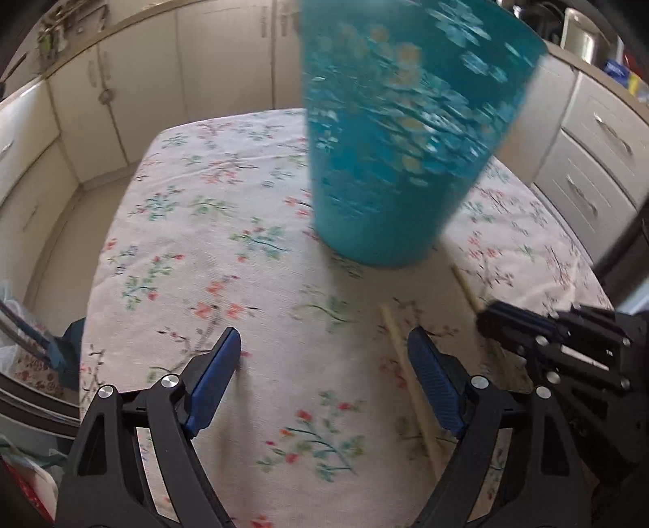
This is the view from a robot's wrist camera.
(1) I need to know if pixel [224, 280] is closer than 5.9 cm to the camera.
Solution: No
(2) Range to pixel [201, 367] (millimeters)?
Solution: Estimated at 80 mm.
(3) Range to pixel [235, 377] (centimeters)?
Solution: 11.2 cm or so.
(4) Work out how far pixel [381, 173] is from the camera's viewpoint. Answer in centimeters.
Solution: I'd estimate 10.4 cm.
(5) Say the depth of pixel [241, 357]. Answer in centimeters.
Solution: The camera is 11.9 cm from pixel [241, 357].
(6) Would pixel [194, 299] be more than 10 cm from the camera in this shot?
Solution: Yes
